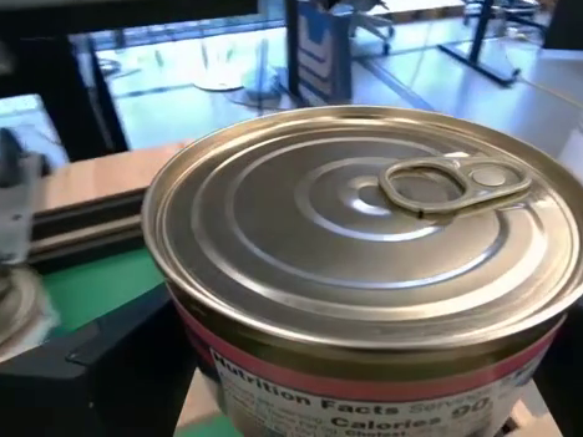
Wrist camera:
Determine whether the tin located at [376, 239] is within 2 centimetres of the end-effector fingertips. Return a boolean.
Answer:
False
